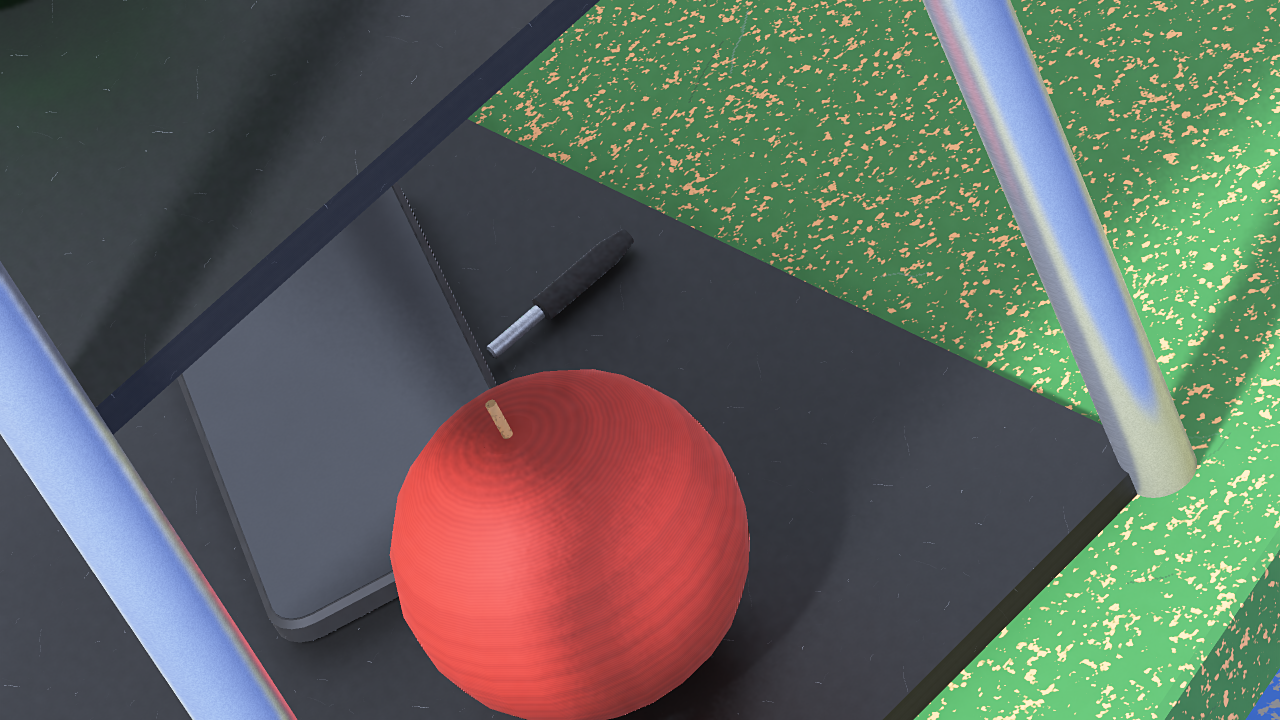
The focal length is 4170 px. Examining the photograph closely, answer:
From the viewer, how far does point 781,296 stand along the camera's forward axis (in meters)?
1.050

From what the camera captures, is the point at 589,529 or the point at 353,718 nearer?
the point at 589,529

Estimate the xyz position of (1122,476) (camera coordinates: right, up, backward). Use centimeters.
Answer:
(11.1, -2.7, -96.1)

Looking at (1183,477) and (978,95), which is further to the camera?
(1183,477)

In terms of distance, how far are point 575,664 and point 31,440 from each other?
20.3 cm

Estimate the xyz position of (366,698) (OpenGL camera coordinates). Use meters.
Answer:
(-0.066, -0.081, -1.002)

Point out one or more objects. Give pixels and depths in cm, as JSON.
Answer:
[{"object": "plug", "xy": [565, 288], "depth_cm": 107.4}]

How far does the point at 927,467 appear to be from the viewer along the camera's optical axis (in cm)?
98.7

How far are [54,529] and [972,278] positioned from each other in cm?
25.0

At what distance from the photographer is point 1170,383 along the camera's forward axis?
98.7 centimetres

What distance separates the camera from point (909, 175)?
1.077 metres

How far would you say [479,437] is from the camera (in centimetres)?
93.5

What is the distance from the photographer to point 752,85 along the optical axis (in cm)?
112.8

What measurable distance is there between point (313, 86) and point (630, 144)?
0.323 m

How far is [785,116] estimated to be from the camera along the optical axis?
3.651ft

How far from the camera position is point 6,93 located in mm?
850

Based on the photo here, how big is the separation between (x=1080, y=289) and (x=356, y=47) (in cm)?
19.0

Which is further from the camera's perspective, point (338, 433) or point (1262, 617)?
point (338, 433)
